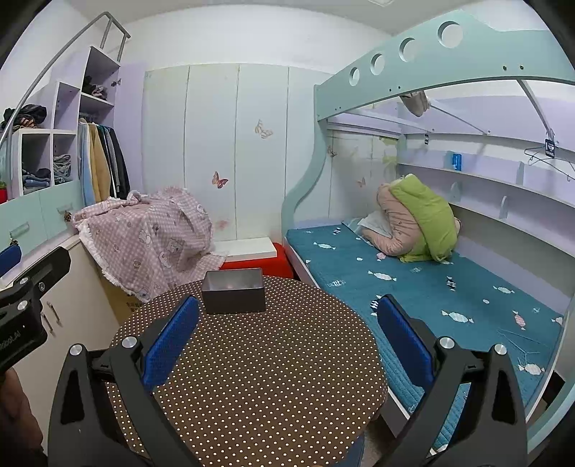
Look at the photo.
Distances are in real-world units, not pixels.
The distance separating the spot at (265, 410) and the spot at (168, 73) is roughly 198.1 cm.
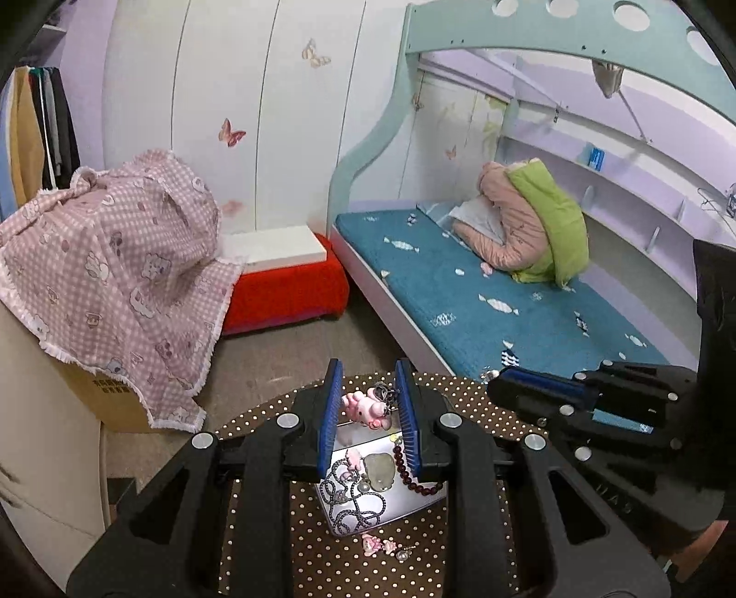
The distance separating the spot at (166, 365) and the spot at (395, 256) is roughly 93.7 cm.
